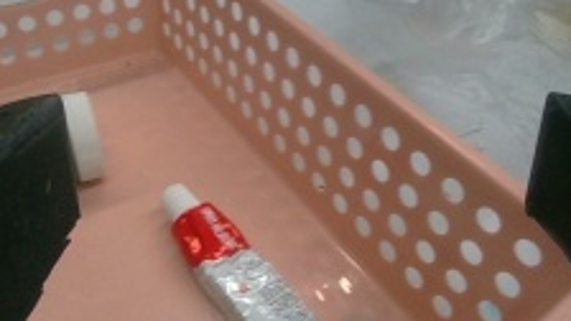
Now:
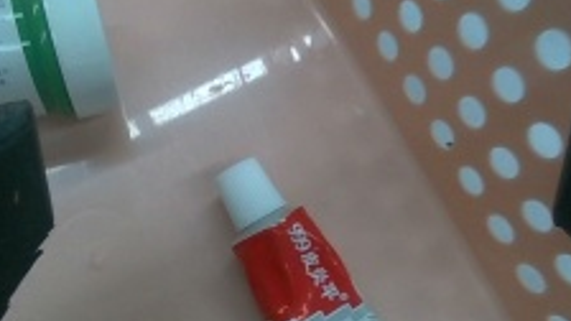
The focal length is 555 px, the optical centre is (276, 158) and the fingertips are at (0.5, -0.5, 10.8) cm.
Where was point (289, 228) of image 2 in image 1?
[202, 210]
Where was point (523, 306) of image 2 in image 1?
[360, 244]
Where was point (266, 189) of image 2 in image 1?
[189, 197]
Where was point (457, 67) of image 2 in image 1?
[313, 137]
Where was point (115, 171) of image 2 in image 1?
[104, 212]
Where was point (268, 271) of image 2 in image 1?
[191, 237]
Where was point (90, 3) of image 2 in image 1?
[88, 107]
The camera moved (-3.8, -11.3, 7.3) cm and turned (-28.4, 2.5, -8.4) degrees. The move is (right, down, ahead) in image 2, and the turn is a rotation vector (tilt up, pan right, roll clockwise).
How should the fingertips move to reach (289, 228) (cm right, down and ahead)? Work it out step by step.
Same point in image 1: (202, 210)
Lens distortion: small
With the camera's turn undone = (202, 210) rotated by (28.4, -2.5, 8.4) degrees = (184, -93)
Shift in y = -93 - 228 = -321 px
Pixels from centre = -93 - 158 = -251 px
Depth = (focal length * move down - pixels from centre * move ahead) / shift = (555 * (-11.3) - (-251) * 7.3) / (-321) = (-6271.5 - (-1832.3)) / (-321) = -4439.2 / (-321) = 13.8 cm
Right of the camera = (x - centre x) * depth / focal length = (289 - 276) * 13.8 / 555 = 0.3 cm
Down from the camera = (y - centre y) * depth / focal length = (228 - 158) * 13.8 / 555 = 1.7 cm
Offset = (right, down, depth) - fingertips = (0.3, 1.7, 13.8) - (0.5, -0.5, 10.8) = (-0.2, 2.2, 3.0) cm
Between the fingers? no
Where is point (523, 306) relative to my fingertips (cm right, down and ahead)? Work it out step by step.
Same point in image 1: (360, 244)
Lens distortion: small
With the camera's turn undone = (360, 244) rotated by (28.4, -2.5, 8.4) degrees = (345, -28)
Shift in y = -28 - 306 = -334 px
Pixels from centre = -28 - 158 = -186 px
Depth = (focal length * move down - pixels from centre * move ahead) / shift = (555 * (-11.3) - (-186) * 7.3) / (-334) = (-6271.5 - (-1357.8)) / (-334) = -4913.7 / (-334) = 14.7 cm
Right of the camera = (x - centre x) * depth / focal length = (523 - 276) * 14.7 / 555 = 6.5 cm
Down from the camera = (y - centre y) * depth / focal length = (306 - 158) * 14.7 / 555 = 3.9 cm
Offset = (right, down, depth) - fingertips = (6.5, 3.9, 14.7) - (0.5, -0.5, 10.8) = (6.0, 4.4, 3.9) cm
Between the fingers? no
